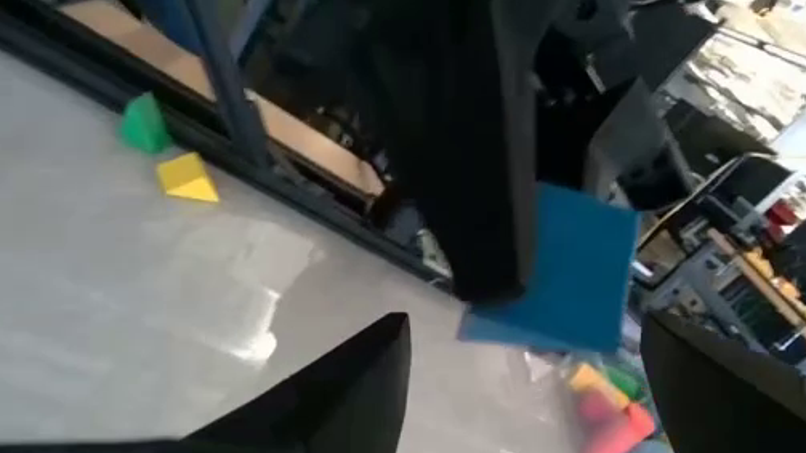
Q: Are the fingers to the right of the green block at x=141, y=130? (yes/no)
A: Yes.
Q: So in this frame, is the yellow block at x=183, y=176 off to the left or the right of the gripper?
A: Left.
